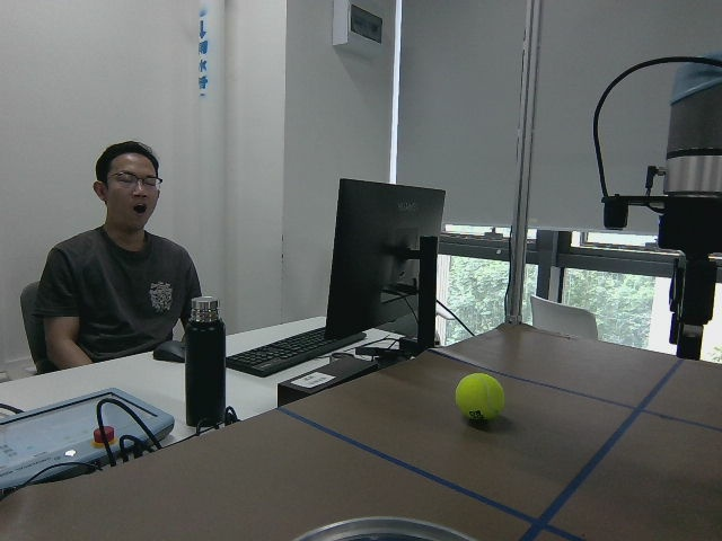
Q: What's the distance to the operator at (113, 283) from the camera position?
A: 156.8 centimetres.
Q: So which is further, the black bottle at (203, 360) or the spot at pixel (402, 417)?
A: The black bottle at (203, 360).
Q: how far is it the black bottle at (203, 360) to the operator at (113, 283)
A: 80.9 centimetres.
